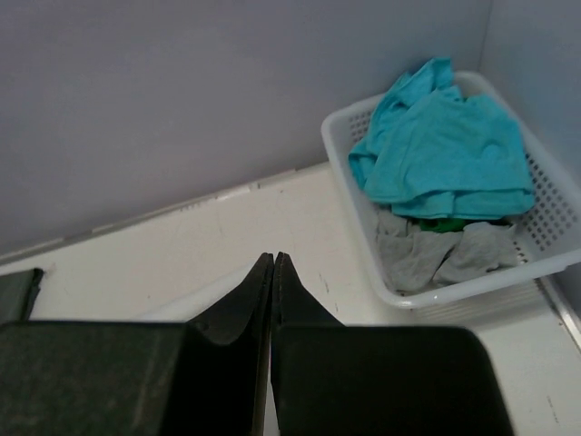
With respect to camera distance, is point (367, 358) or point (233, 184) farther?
point (233, 184)

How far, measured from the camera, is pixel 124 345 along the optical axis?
3.3 cm

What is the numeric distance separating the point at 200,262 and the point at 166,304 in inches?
3.55

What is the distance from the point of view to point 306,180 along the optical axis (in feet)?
2.190

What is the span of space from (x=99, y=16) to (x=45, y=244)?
0.554 metres

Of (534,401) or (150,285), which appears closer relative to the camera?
(534,401)

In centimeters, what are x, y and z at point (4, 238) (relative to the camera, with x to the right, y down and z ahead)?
(-62.1, 3.2, 76.3)

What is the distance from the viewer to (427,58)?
54.7 centimetres

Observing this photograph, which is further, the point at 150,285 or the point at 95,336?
the point at 150,285

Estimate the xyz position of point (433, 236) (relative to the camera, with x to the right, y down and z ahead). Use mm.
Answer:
(196, 18, 487)

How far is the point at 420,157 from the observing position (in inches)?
19.52

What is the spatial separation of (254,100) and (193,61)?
0.109 meters

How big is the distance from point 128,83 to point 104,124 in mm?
93

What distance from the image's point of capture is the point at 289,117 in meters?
0.604

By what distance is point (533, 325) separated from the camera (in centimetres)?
44.5

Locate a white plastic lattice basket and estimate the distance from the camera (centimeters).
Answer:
(350, 196), 50.1 centimeters

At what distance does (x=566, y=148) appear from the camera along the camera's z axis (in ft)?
1.386

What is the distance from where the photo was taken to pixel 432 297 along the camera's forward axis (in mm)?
397
